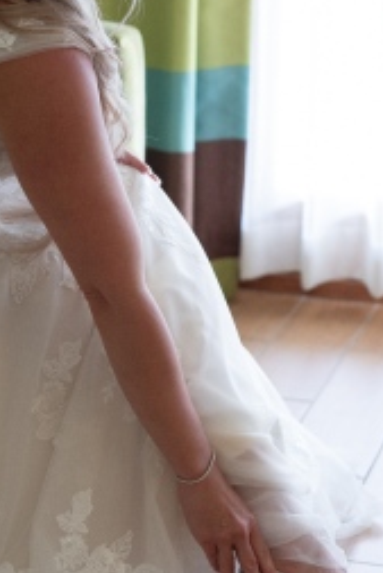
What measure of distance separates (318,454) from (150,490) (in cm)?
59

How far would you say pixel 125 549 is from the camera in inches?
78.6

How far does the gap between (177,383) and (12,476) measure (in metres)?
0.24

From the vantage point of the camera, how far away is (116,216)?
193 cm

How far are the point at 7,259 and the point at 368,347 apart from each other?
1409 mm

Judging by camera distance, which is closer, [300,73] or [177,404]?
[177,404]

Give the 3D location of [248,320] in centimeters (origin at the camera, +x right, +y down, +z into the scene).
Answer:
(12, 7, 353)

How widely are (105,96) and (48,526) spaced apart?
0.54 meters

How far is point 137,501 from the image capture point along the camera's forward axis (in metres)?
2.03

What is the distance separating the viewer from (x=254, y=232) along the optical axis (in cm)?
364

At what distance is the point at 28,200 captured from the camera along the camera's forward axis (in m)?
2.12

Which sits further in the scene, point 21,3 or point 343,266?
point 343,266

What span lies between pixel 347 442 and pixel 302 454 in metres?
0.62

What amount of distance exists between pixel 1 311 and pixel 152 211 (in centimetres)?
27

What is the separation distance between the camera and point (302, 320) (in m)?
3.54

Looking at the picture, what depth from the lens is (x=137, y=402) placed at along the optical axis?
1.96 metres

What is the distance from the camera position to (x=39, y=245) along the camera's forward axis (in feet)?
6.94

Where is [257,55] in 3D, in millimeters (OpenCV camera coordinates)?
(144, -505, 3543)

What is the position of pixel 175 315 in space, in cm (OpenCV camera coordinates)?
(-2, 4, 211)

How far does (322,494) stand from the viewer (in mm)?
2328

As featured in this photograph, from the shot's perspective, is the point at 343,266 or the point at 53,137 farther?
the point at 343,266
